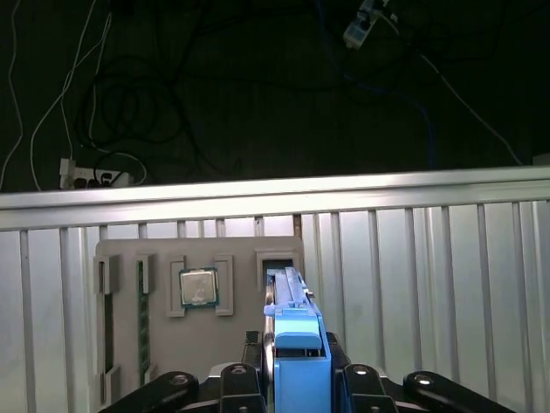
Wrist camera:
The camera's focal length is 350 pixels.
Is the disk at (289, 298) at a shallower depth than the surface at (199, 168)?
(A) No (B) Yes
B
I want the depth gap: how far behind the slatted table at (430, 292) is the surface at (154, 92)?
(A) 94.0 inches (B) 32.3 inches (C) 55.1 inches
B
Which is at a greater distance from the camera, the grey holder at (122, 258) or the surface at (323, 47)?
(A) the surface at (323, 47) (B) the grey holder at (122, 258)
A
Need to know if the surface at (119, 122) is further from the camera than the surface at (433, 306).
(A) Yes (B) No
A
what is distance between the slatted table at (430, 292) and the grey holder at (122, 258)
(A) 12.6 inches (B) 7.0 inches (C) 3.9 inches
A
